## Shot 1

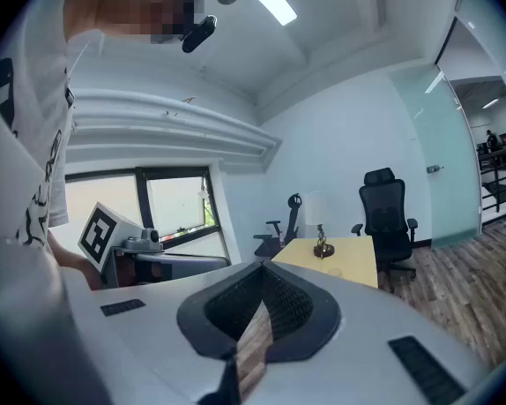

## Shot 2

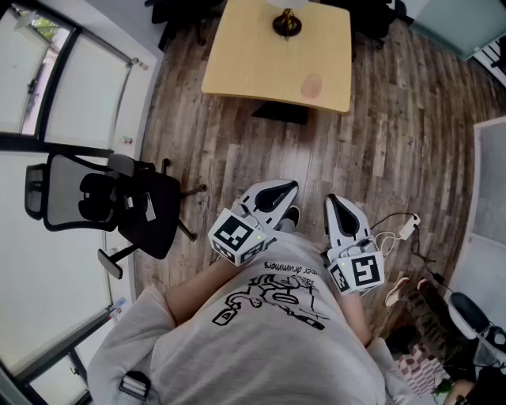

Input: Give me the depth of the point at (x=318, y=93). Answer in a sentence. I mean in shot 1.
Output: The scene depth at the point at (x=318, y=93) is 5.0 ft.
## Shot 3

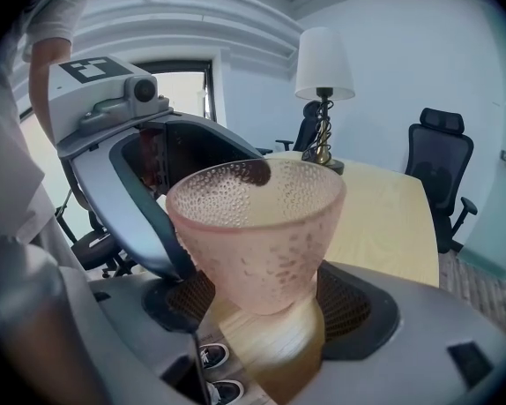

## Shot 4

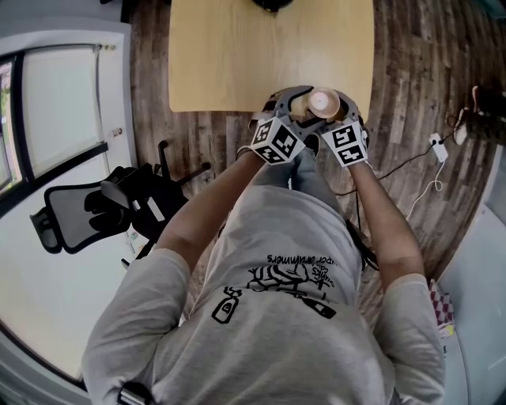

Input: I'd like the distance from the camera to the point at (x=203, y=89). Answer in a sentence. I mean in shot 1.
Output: Along the camera's viewing axis, the point at (x=203, y=89) is 5.2 ft out.
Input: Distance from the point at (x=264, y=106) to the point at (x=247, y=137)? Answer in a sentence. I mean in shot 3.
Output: The segment joining the point at (x=247, y=137) and the point at (x=264, y=106) has a length of 1.5 ft.
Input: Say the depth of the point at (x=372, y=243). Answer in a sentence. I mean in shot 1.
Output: The camera sees the point at (x=372, y=243) at a depth of 2.0 ft.
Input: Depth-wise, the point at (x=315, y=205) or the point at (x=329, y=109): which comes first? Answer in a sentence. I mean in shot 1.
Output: Measured from the camera, the closer of the point at (x=315, y=205) and the point at (x=329, y=109) is the point at (x=315, y=205).
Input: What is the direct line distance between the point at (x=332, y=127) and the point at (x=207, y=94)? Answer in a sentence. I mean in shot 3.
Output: Going straight from the point at (x=332, y=127) to the point at (x=207, y=94) covers 5.0 ft.
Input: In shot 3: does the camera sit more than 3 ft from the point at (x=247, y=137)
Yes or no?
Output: Yes.
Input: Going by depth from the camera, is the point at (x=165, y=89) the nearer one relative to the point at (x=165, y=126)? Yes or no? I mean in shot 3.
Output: No.
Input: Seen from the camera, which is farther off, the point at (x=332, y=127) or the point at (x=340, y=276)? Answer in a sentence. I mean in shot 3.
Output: Of the point at (x=332, y=127) and the point at (x=340, y=276), the more remote from the camera is the point at (x=332, y=127).
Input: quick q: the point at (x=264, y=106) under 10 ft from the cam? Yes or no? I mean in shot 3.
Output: Yes.
